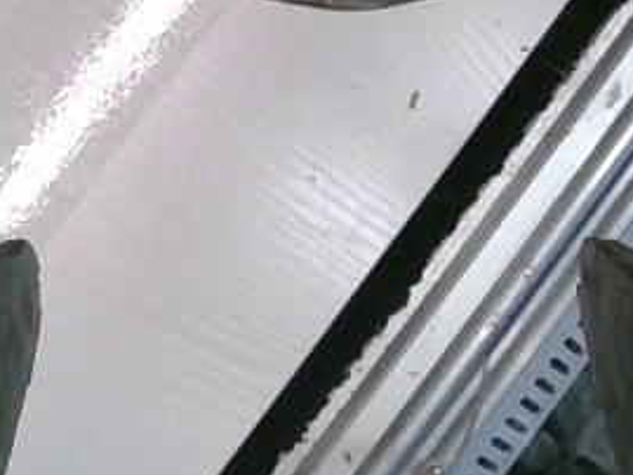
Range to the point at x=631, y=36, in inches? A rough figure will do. 14
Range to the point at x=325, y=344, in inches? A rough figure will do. 13
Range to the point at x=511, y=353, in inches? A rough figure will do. 16
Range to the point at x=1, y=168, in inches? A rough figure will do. 10
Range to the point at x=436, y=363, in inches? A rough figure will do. 15
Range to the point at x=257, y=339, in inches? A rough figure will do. 13
